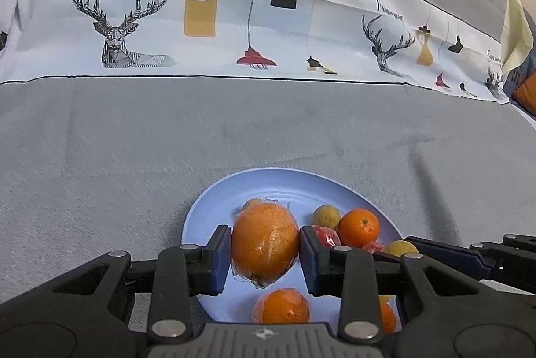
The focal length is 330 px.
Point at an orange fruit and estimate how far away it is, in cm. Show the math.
Position in the image: (358, 228)
Edges: (348, 211), (366, 244)
Size in pixels = √((366 - 348)² + (244 - 211)²) = 38 px
True size ≈ 3.4 cm
Distance from the camera = focal length × true size / size in pixels = 330 × 3.4 / 38 = 29.5 cm
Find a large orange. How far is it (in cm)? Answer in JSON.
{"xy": [266, 232], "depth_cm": 14.2}
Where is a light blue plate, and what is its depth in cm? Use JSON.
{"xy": [299, 190], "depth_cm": 32.3}
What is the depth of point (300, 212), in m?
0.307
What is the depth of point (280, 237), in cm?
14.2
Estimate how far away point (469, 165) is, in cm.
49.7
